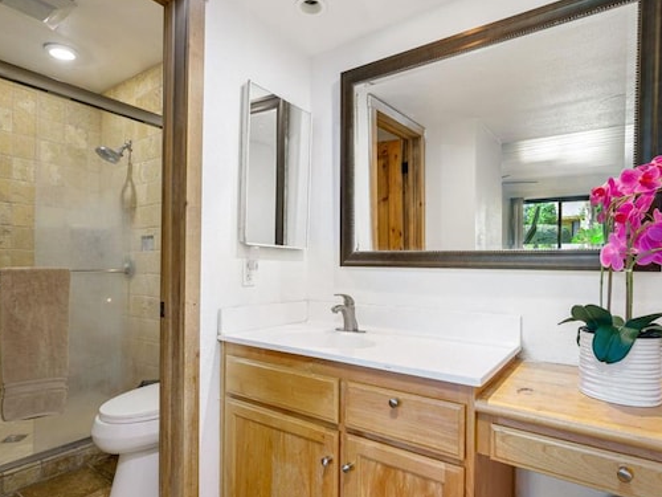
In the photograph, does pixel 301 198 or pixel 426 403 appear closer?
pixel 426 403

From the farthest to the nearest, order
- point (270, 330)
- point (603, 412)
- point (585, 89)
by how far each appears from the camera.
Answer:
point (270, 330) → point (585, 89) → point (603, 412)

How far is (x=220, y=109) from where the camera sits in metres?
1.61

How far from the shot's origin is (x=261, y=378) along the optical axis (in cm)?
145

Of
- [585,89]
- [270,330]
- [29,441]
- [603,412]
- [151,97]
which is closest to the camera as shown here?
[603,412]

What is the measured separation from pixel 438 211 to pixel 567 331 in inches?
25.5

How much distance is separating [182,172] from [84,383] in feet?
5.59

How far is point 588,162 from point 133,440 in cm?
213

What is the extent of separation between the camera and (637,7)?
1.30m

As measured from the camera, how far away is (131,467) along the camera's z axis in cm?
174

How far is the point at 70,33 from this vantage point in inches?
80.3

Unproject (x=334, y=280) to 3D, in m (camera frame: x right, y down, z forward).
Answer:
(0.02, 0.16, 1.95)

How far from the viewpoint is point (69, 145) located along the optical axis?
8.00 feet

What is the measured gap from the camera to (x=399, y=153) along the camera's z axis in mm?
1786

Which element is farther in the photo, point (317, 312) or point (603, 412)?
point (317, 312)

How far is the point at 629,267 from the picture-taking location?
107 centimetres

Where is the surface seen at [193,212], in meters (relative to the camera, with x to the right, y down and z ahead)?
(-0.52, -0.13, 1.48)

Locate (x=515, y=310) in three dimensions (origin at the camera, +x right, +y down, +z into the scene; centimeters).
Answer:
(69, 23, 149)

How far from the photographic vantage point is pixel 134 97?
2.53 meters

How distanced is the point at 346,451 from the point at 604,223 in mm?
1081

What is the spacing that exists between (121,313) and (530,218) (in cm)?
242

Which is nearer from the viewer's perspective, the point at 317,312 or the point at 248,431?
the point at 248,431

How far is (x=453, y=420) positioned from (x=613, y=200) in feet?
2.37
